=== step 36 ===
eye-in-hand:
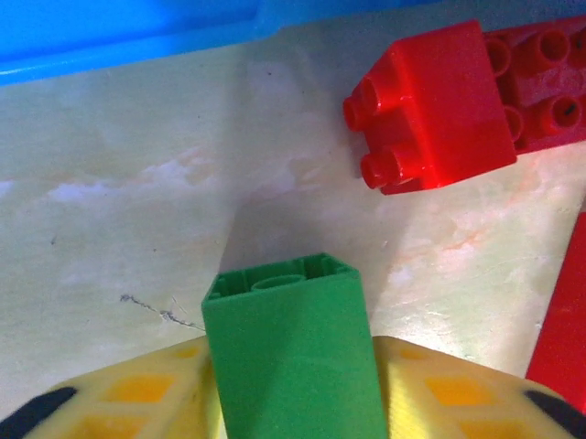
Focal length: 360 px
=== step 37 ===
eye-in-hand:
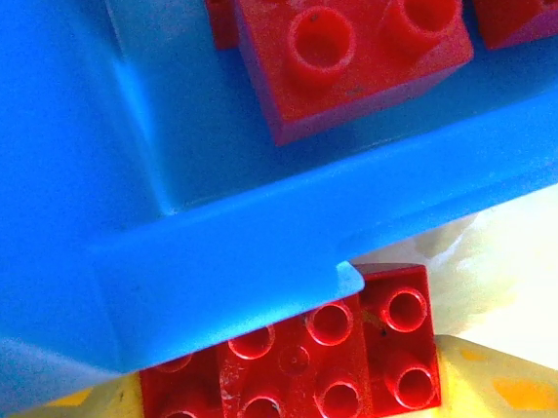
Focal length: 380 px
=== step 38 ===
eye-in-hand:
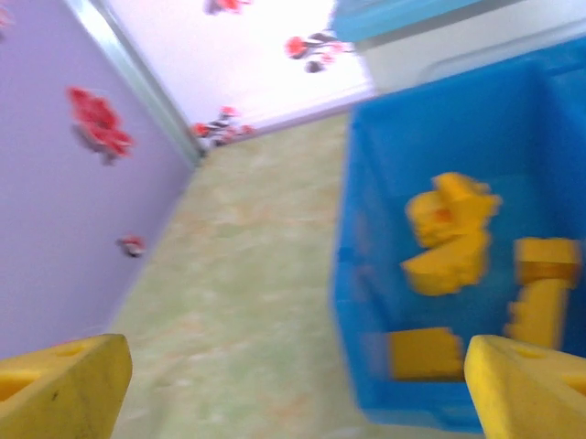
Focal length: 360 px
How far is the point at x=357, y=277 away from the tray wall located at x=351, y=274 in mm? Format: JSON {"answer_mm": 12}
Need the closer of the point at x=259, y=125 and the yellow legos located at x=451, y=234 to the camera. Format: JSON {"answer": "yellow legos located at x=451, y=234"}
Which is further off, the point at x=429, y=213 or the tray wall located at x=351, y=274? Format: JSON {"answer": "point at x=429, y=213"}
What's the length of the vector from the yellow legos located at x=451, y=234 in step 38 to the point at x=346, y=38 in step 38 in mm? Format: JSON {"answer_mm": 178}
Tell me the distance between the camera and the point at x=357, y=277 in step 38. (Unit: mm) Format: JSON {"answer_mm": 214}
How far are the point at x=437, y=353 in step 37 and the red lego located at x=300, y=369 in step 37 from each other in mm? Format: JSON {"answer_mm": 33}
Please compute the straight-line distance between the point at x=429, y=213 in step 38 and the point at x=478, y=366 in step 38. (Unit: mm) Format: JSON {"answer_mm": 228}
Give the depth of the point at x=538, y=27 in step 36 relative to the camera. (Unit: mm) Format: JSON {"answer_mm": 88}
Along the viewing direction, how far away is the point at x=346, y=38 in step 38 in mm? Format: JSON {"answer_mm": 290}
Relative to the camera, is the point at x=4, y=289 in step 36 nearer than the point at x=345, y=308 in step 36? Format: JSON {"answer": false}
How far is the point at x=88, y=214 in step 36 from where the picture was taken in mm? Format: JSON {"answer_mm": 94}
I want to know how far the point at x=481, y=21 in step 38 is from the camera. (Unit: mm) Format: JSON {"answer_mm": 264}
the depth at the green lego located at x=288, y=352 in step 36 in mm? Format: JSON {"answer_mm": 69}
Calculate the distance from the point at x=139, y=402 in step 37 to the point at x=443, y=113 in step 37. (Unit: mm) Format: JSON {"answer_mm": 102}
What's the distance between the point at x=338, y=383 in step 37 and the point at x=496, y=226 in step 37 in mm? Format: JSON {"answer_mm": 64}
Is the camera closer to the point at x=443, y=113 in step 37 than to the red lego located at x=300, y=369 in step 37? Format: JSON {"answer": false}
